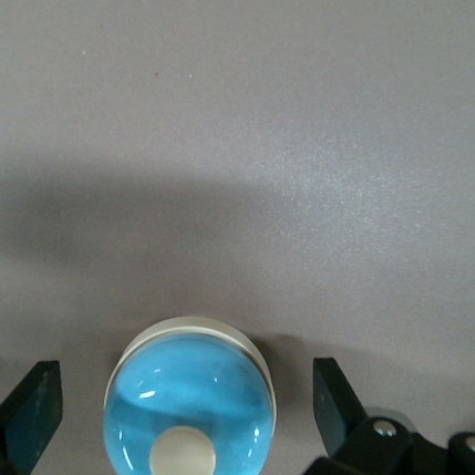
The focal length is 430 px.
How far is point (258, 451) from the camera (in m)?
0.14
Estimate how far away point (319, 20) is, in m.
0.16
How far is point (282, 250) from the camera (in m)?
0.16
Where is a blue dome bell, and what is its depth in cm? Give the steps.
Location: (188, 406)
Edge pixels: (105, 395), (274, 395)
Size in pixels = 274 - 105 = 169 px
Actual size ≈ 5.7 cm
Depth = focal length × actual size / size in pixels = 430 × 5.7 / 169 = 14.5 cm
